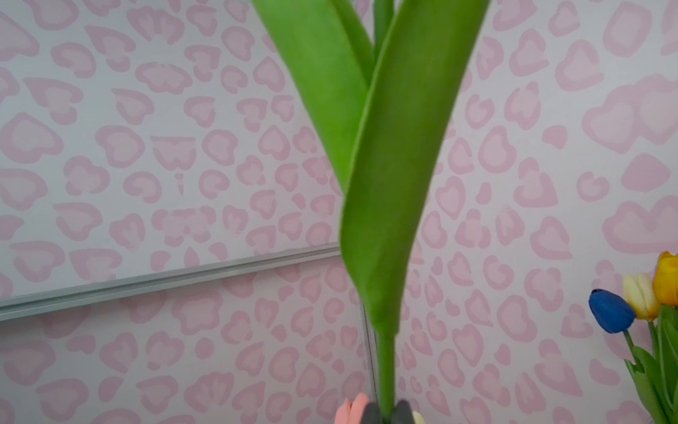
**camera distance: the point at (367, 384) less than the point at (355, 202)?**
No.

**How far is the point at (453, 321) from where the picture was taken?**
627 millimetres.

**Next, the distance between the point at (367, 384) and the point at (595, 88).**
764 millimetres.

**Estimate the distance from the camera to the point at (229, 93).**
774 millimetres.

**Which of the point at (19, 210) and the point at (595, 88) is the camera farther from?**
The point at (19, 210).

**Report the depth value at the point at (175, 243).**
686 millimetres.

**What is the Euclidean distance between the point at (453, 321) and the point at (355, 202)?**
635 millimetres.

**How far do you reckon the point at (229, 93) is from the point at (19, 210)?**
396 millimetres.

